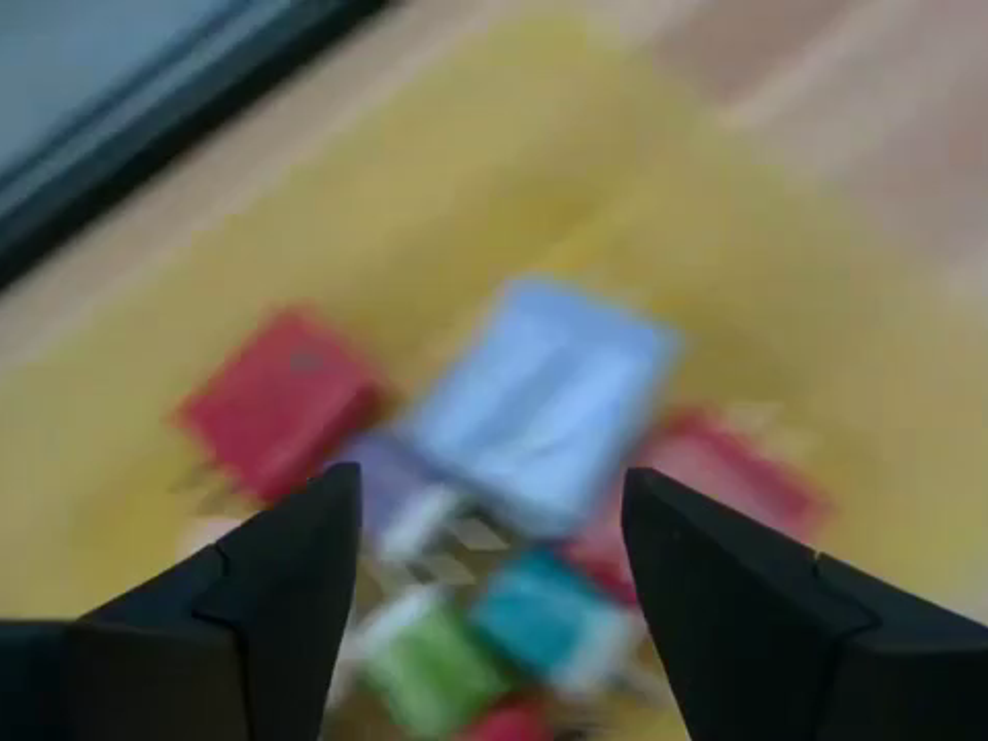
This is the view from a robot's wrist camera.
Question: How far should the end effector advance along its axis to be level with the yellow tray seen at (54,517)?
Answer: ~11.3 cm

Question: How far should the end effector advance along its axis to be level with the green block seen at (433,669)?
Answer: ~4.0 cm

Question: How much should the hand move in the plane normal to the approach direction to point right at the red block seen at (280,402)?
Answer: left by 5.7 cm, then down by 2.4 cm

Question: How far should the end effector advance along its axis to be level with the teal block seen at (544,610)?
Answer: ~4.5 cm

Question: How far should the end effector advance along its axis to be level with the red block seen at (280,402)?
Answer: ~9.9 cm

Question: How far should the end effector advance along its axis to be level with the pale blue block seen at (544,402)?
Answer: ~5.8 cm

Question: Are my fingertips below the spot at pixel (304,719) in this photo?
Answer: no

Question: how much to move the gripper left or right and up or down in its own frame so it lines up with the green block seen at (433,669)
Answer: left by 0.9 cm, then down by 7.5 cm

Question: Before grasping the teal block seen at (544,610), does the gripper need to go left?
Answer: no

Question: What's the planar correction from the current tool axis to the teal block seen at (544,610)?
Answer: right by 2.0 cm, then down by 6.0 cm

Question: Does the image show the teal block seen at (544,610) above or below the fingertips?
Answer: below

